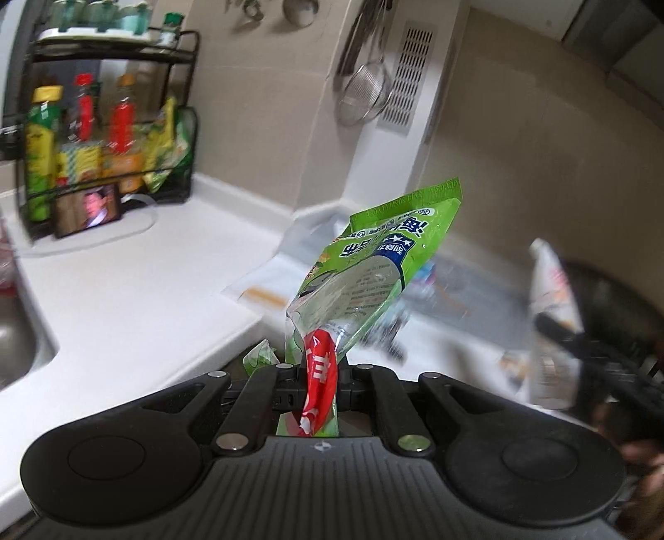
Prompt: How much farther into the scene does the strainer @ column 365, row 95 lie than the green snack bag @ column 374, row 270?
Response: Approximately 393 mm

Prompt: How much farther into the scene does the white counter @ column 136, row 298 lie than the red wrapper @ column 316, row 374?
Response: Approximately 245 mm

Prompt: How much farther into the scene does the small screen @ column 89, row 209 lie than the spot at column 206, row 361?
Response: Approximately 129 mm

Prompt: How much farther into the scene does the spot at column 201, row 364 lie than the spot at column 543, row 337?
Response: Approximately 97 mm

Prompt: How much farther into the scene does the spot at column 552, row 231 lie than the spot at column 330, row 36?
Response: Approximately 236 mm

Prompt: Find the distance between the spot at column 427, row 403 and the camera.
Response: Approximately 83 mm

Prompt: Find the distance between the spot at column 243, row 313 and the camera.
Response: Approximately 384 mm

